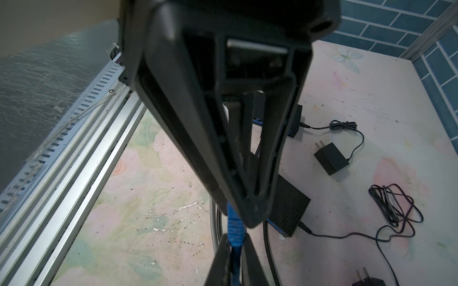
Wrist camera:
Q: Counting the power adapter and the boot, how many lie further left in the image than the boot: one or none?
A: none
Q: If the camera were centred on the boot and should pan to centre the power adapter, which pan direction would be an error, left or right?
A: left
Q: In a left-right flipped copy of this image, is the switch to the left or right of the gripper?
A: left
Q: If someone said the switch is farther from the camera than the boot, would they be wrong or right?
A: right
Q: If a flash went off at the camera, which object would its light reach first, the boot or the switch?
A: the boot
